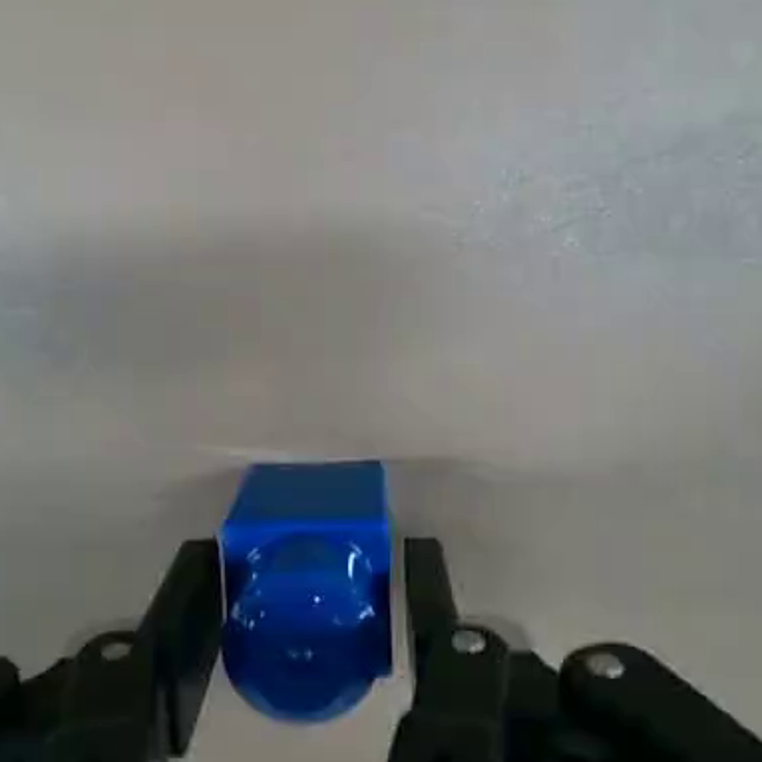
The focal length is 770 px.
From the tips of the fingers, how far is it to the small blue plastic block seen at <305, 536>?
0.5 in.
